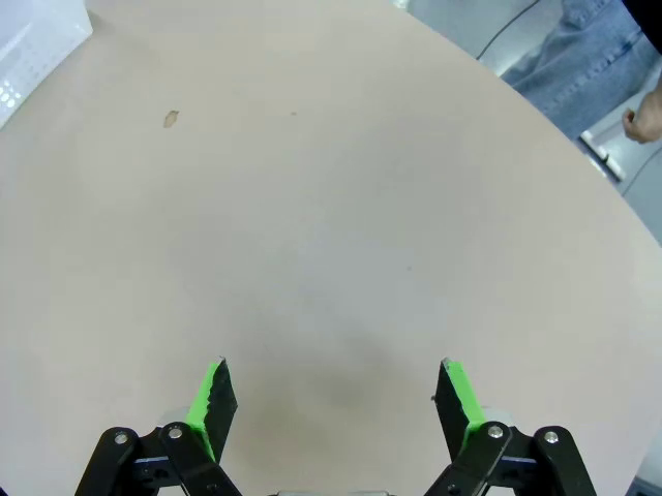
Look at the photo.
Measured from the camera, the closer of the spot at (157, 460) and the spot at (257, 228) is the spot at (157, 460).
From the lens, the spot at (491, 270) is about 279 mm away.
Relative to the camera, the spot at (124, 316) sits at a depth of 233 mm.
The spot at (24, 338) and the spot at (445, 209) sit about 345 mm from each other.
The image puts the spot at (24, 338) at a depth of 216 mm.
